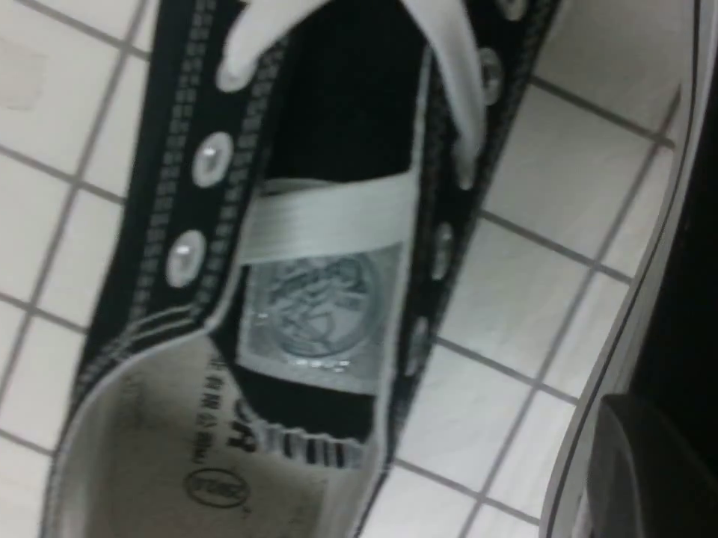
Is point (663, 434) in front of point (408, 362), as seen from the camera?
A: No B: Yes
B

Not the pixel distance, the real one: how far is point (505, 239) from point (368, 289)?
A: 93 mm B: 50 mm C: 27 mm
A

Find the distance between point (499, 244) and point (663, 434).
A: 45 mm B: 69 mm C: 107 mm
C

For this photo, is point (368, 289) or point (505, 239) closer to the camera?
A: point (505, 239) B: point (368, 289)
B

Find the depth of point (499, 244).
A: 31 mm B: 198 mm C: 57 mm D: 106 mm
B

